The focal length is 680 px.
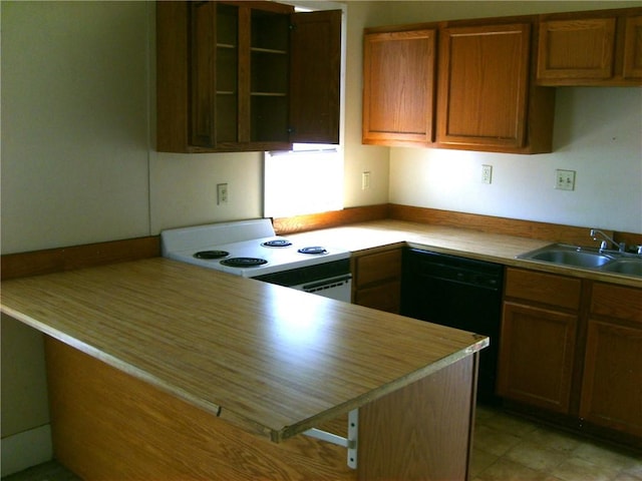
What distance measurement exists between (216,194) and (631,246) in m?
2.17

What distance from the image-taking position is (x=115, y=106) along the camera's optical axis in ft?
10.1

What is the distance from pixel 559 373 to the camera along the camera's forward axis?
3.30 m

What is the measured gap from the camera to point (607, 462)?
310cm

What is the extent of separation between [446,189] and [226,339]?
8.33 ft

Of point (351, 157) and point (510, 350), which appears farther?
point (351, 157)

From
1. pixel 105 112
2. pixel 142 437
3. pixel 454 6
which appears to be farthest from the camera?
pixel 454 6

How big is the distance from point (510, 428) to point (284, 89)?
6.75 feet

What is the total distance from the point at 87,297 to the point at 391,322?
1147 millimetres

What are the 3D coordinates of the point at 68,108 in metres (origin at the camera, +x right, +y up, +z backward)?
(-1.08, 0.56, -2.91)

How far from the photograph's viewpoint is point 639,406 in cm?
307

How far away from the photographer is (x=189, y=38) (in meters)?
3.02

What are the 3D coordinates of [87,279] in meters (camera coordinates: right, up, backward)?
(-0.97, -0.16, -2.84)

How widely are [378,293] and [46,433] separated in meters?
1.77

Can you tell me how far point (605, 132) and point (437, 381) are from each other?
2.17m

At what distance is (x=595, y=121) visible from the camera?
3.61 metres

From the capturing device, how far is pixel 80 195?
9.86 feet

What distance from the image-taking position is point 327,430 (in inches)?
74.5

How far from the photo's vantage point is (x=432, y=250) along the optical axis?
3693 millimetres

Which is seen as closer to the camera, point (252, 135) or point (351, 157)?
point (252, 135)

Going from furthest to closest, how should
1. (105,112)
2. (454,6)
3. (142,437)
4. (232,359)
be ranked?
1. (454,6)
2. (105,112)
3. (142,437)
4. (232,359)

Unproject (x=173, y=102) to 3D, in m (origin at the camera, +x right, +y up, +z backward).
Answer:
(-0.67, 0.63, -3.12)
